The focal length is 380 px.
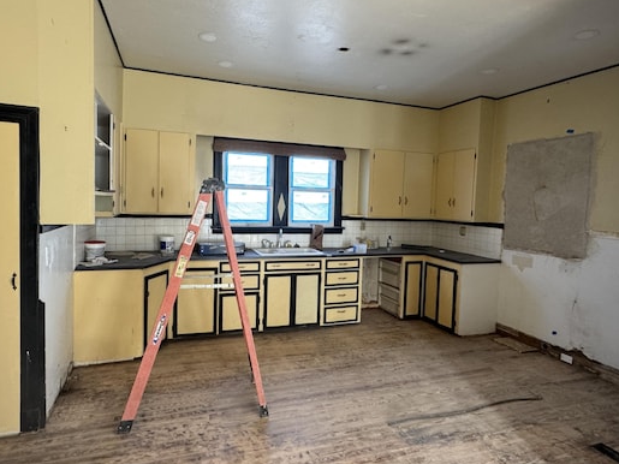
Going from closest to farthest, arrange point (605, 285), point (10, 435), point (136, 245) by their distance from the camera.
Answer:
point (10, 435), point (605, 285), point (136, 245)

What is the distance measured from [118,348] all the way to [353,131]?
3447 mm

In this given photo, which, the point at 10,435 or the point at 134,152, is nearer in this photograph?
the point at 10,435

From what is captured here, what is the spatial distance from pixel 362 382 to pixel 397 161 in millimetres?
2856

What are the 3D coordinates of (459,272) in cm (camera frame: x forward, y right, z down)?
(433, 167, 44)

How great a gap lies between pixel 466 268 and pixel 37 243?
399 centimetres

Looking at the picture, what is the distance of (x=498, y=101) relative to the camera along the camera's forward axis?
14.7 ft

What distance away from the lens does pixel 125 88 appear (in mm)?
3652

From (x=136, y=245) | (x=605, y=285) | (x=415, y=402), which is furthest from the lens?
(x=136, y=245)

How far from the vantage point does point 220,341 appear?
3.87 meters

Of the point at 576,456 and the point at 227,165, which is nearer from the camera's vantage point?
the point at 576,456

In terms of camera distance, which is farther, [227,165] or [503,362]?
[227,165]

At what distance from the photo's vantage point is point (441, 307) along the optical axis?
4.56 meters

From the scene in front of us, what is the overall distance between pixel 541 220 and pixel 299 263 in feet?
8.31

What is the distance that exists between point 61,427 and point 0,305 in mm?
850

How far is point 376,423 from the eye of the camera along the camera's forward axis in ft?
8.43

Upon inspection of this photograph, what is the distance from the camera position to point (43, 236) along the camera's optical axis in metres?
2.30

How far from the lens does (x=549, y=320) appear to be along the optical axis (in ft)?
12.9

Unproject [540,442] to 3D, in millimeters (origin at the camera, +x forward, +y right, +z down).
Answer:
(2464, 1432, 1309)

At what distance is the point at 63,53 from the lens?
2.15 m

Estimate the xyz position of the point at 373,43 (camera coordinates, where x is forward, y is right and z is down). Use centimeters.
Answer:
(300, 50, -150)

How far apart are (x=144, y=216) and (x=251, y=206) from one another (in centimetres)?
122

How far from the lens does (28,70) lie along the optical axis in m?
2.08
